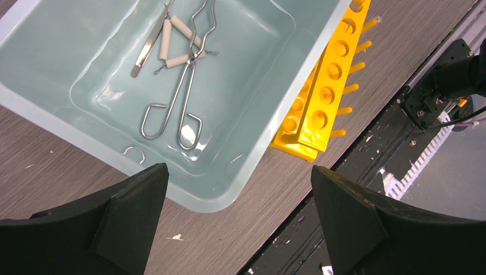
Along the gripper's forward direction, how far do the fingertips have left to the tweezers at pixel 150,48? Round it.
22 cm.
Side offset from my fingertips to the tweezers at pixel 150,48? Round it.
Left 12 cm.
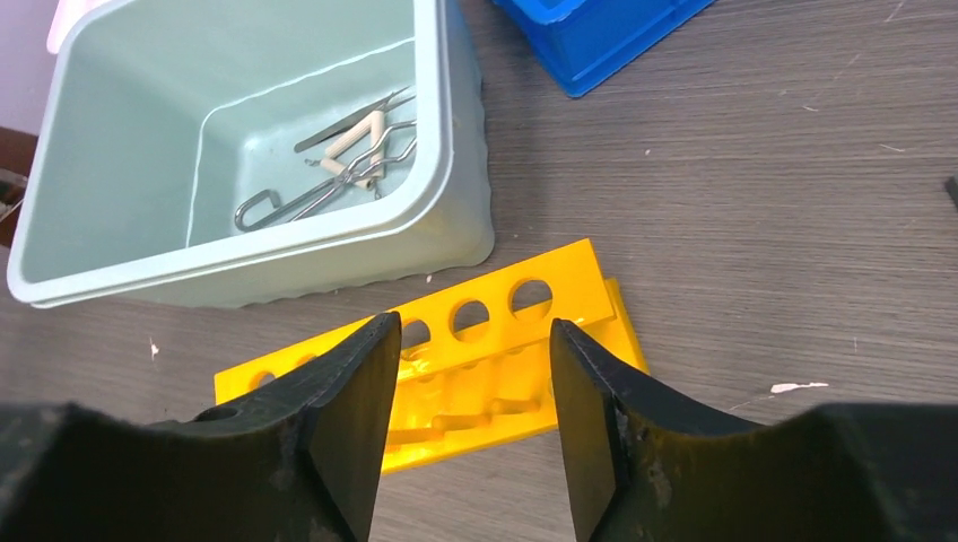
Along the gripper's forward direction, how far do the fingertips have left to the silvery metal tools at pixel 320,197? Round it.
22 cm.
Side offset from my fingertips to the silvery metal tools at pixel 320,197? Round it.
Left 13 cm.
